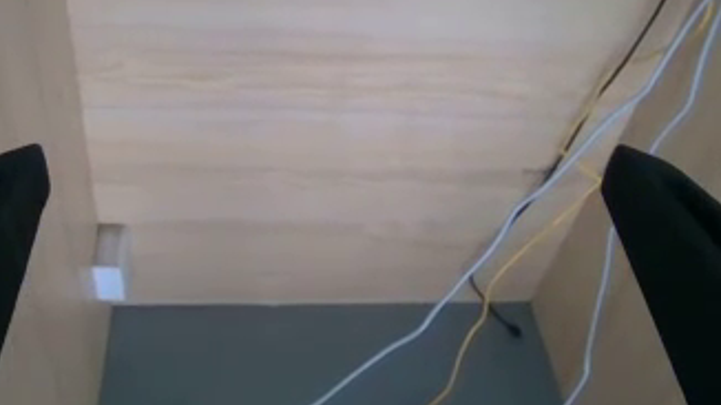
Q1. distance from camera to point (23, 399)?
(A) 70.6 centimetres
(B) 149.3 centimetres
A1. (A) 70.6 centimetres

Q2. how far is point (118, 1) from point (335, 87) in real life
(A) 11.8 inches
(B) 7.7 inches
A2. (A) 11.8 inches

